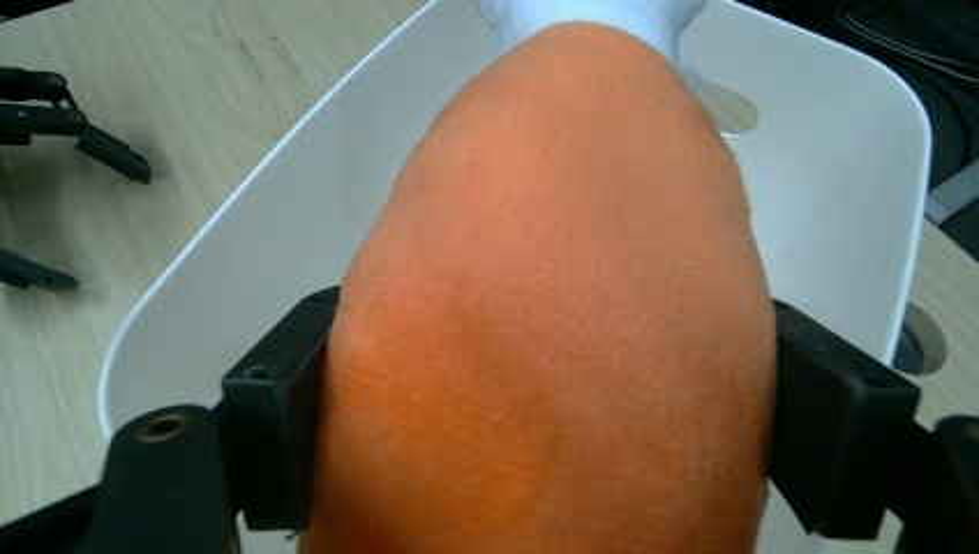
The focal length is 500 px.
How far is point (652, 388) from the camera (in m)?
0.06
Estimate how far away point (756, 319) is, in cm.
6.8
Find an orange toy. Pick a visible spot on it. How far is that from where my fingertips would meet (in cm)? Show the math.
Where the fingertips would meet: pixel (528, 306), depth ≈ 11.2 cm
Orange toy: pixel (548, 384), depth ≈ 5.9 cm
Ahead = object depth - fingertip depth = 5.9 - 11.2 = -5.3 cm
Right of the fingertips ≈ -0.2 cm
Down from the fingertips ≈ 0.6 cm
Total distance = sqrt(ahead^2 + right^2 + down^2) = sqrt((-5.3)^2 + (-0.2)^2 + 0.6^2) = 5.3 cm
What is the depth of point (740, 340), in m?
0.07
